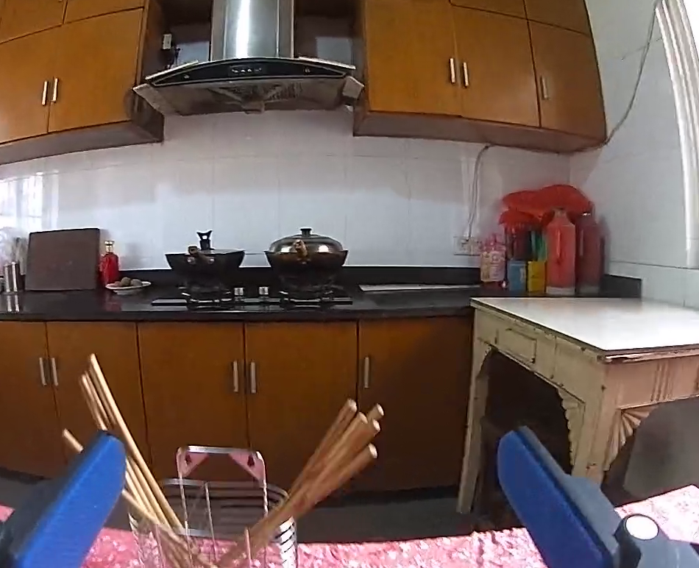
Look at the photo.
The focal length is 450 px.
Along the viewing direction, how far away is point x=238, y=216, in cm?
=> 188.8
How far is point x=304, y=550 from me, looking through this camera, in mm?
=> 441
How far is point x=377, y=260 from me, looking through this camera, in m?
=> 1.966
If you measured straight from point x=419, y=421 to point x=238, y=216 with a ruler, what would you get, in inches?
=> 44.0
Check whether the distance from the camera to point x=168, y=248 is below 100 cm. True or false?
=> false
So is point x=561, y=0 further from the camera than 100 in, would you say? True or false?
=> false
